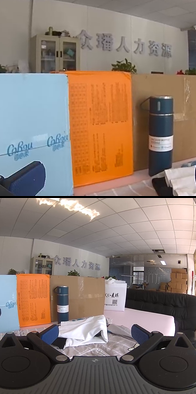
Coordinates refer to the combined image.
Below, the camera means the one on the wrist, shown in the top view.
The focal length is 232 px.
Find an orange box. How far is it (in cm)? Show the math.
Location: (101, 129)
Edges: (97, 71), (106, 180)
Apparent span = sqrt((106 - 97)**2 + (180 - 71)**2) = 109 px
True span ~ 28.8 cm
Distance = focal length * true span / apparent span = 232 * 28.8 / 109 = 61.3 cm
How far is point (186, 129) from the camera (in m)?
0.74
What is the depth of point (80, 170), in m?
0.56
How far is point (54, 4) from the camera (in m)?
4.02
